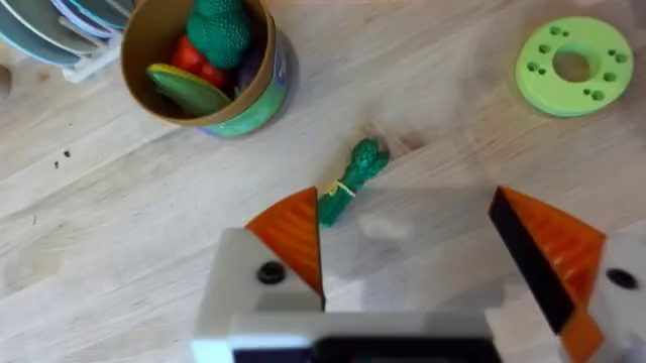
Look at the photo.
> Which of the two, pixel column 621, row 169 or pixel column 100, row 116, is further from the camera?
pixel column 100, row 116
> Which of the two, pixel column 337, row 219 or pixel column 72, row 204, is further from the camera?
pixel column 72, row 204
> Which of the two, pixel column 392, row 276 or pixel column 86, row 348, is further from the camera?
pixel column 86, row 348
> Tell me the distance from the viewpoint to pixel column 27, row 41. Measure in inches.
14.4
